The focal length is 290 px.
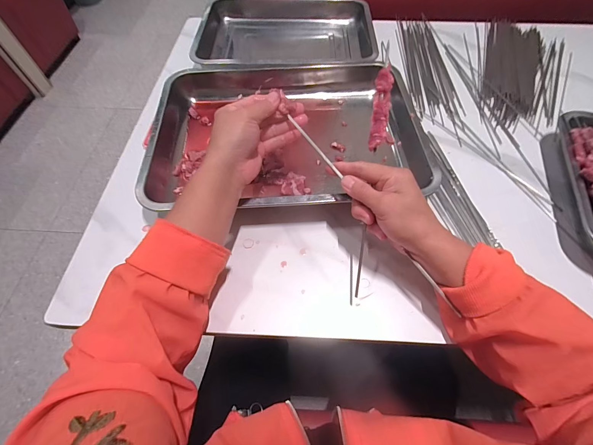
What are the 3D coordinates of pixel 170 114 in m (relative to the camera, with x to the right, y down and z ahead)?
(-0.195, -0.168, 0.457)

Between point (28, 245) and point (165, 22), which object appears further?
point (165, 22)

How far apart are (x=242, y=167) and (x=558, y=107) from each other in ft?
1.882

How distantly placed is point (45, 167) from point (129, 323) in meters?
1.567

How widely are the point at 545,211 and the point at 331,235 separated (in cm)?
30.3

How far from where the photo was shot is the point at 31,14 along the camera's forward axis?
1.578m

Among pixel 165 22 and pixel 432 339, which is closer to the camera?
pixel 432 339

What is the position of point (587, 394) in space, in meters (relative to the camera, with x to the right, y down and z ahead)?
(0.245, 0.145, 0.247)

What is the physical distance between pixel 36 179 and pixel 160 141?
4.457 ft

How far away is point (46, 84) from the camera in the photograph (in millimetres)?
1658

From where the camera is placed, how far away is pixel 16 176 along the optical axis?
4.424 ft

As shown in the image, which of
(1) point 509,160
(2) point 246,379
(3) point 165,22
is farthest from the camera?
(3) point 165,22

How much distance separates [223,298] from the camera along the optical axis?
34.5cm

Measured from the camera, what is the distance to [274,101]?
348 millimetres

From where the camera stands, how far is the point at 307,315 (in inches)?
13.27

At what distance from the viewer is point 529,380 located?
0.261m

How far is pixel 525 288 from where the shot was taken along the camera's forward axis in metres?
0.274

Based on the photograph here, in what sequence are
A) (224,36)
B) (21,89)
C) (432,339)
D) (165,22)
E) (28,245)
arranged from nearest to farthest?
(432,339) < (224,36) < (28,245) < (21,89) < (165,22)

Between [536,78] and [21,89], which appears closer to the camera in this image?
[536,78]

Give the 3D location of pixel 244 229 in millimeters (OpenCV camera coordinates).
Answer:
(-70, 9, 393)

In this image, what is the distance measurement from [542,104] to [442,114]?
0.192m

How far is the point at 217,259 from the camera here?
1.014ft

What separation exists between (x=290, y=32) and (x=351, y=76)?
0.246 metres
